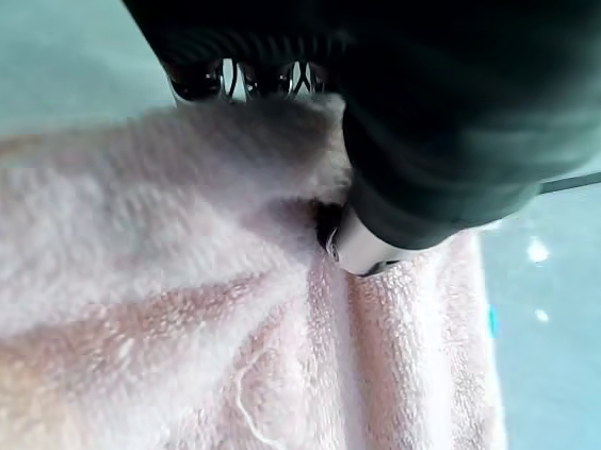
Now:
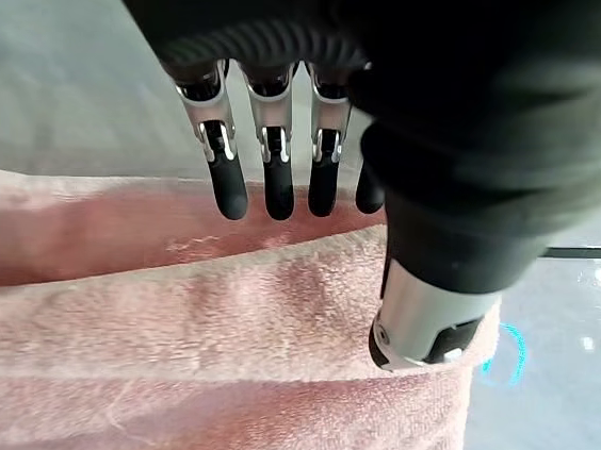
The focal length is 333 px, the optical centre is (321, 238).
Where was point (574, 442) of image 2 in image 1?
[570, 378]
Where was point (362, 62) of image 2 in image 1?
on the gripper
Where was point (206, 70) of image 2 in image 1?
on the gripper
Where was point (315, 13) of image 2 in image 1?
on the gripper
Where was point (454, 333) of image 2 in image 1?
on the gripper
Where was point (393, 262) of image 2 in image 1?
on the gripper
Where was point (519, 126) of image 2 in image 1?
on the gripper
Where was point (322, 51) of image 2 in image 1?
on the gripper
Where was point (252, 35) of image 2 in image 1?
on the gripper
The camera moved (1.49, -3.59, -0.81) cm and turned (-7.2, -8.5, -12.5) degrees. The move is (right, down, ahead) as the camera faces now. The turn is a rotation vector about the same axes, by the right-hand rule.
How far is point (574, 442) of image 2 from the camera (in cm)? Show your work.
In image 1: (570, 378)
Lens distortion: small
Corrected for the turn = (570, 378) rotated by (7.2, 8.5, 12.5) degrees = (602, 403)
Shift in y = 403 - 442 = -39 px
Pixels from centre = 403 - 238 = 165 px
Depth = (focal length × move down - pixels from centre × move ahead) / shift = (333 × (-3.59) - 165 × (-0.81)) / (-39) = (-1195.47 - (-133.65)) / (-39) = -1061.82 / (-39) = 27.2 cm
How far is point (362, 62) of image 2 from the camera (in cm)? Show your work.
In image 1: it moves with the camera, so can't triangulate
Estimated depth ≈ 6.4 cm
